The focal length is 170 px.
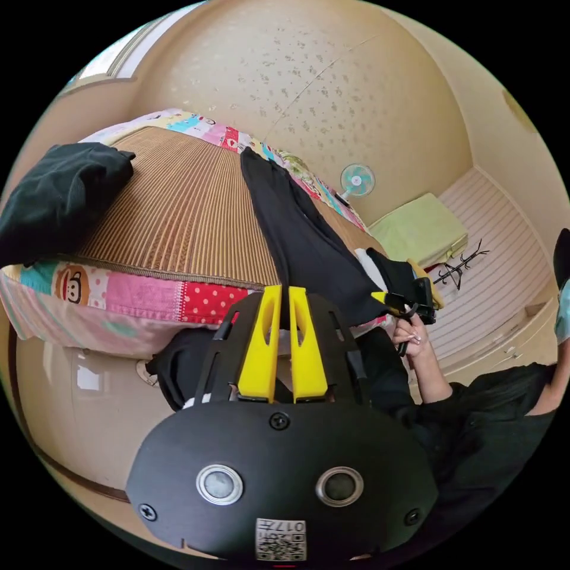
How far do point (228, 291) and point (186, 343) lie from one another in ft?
0.42

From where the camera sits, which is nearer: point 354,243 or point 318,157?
point 354,243

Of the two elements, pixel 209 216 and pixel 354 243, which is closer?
pixel 209 216

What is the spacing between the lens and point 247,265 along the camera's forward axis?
1.231 ft

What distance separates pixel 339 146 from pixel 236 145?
1.26 metres

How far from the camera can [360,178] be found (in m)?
1.54

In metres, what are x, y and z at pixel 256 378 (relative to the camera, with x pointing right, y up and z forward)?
(-0.013, -0.037, 0.065)

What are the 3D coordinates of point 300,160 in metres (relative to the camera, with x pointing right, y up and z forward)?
(0.133, 1.307, 1.380)

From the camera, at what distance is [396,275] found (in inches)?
35.17

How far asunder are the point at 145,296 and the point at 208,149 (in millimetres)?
868

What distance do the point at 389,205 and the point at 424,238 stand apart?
0.78 m

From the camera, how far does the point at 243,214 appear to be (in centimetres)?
47.7

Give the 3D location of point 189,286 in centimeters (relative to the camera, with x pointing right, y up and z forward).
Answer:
(-17.7, 0.8, 27.2)

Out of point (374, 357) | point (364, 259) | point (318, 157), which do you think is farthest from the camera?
point (318, 157)

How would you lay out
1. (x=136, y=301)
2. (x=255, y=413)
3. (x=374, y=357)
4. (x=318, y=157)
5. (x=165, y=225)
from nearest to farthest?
(x=255, y=413) → (x=136, y=301) → (x=165, y=225) → (x=374, y=357) → (x=318, y=157)

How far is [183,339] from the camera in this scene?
269mm

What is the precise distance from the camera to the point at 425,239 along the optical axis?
1.94 meters

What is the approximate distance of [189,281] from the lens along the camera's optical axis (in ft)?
0.90

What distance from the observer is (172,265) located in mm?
270

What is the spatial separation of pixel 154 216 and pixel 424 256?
2.86 m

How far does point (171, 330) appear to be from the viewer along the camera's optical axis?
0.27 metres

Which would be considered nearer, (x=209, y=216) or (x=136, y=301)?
(x=136, y=301)

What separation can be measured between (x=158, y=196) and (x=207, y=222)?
17.3cm
